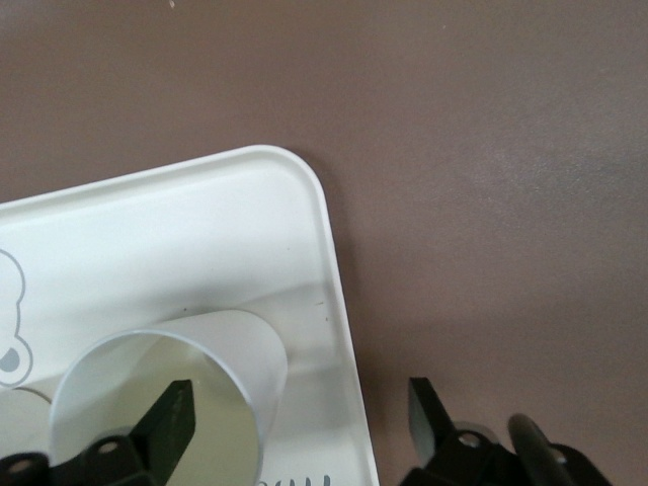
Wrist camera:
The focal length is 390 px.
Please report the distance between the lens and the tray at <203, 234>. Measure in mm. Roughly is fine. 210 millimeters
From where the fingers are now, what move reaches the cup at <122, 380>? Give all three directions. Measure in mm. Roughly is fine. 78 millimeters to the left; 1 millimeter up; 5 millimeters forward
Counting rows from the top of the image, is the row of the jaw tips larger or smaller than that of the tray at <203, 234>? larger
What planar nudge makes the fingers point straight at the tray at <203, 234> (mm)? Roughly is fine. 55 millimeters to the left; 59 millimeters up
